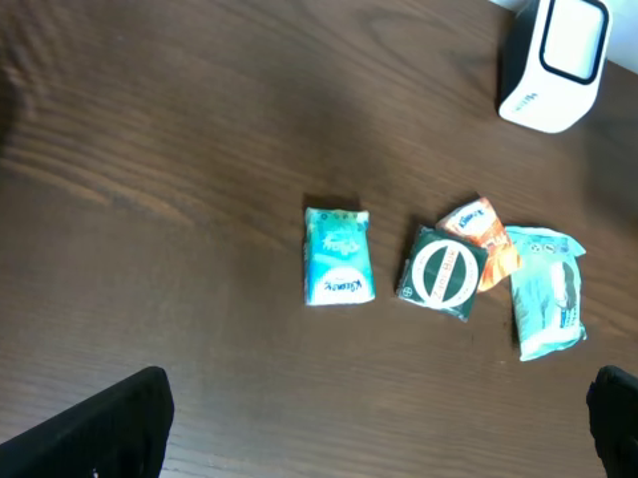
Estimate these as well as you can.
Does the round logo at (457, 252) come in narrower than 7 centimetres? Yes
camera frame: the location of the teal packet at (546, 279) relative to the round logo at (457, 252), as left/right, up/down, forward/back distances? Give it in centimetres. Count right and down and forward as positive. +8.8, +2.5, +3.3
